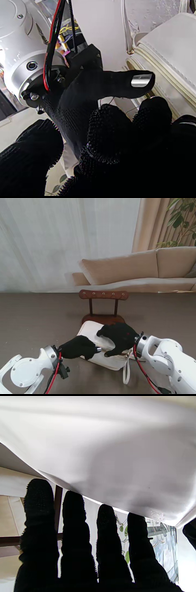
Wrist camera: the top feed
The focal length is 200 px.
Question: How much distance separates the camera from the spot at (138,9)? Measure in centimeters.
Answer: Around 33.3 cm.

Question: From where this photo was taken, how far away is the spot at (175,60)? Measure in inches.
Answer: Around 7.3 in.

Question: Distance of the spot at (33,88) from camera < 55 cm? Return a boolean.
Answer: True

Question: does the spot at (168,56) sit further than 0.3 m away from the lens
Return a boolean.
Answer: False

